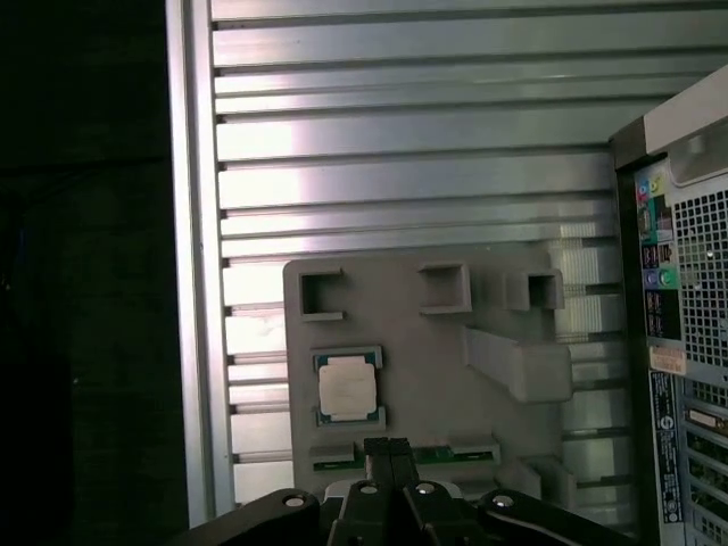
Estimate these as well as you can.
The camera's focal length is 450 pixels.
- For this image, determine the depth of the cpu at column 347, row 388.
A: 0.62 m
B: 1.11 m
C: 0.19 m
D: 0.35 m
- D
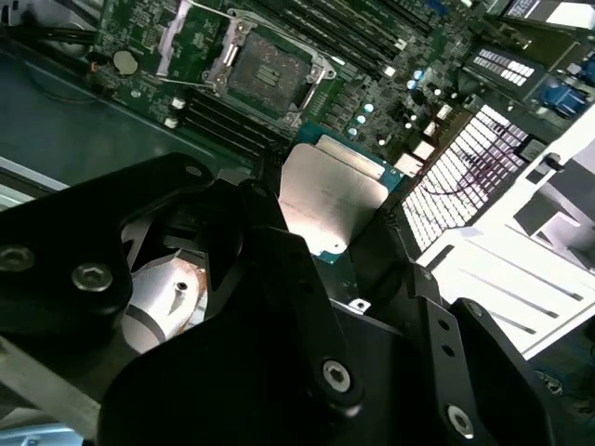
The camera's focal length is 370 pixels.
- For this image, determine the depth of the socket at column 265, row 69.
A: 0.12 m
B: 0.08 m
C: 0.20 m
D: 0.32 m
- D
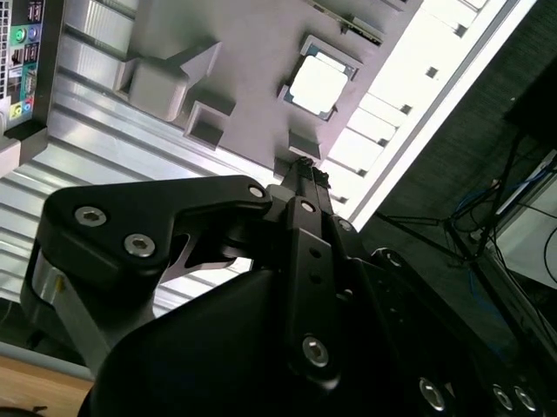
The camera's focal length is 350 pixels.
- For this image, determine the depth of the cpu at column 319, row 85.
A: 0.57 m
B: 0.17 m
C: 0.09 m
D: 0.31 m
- D
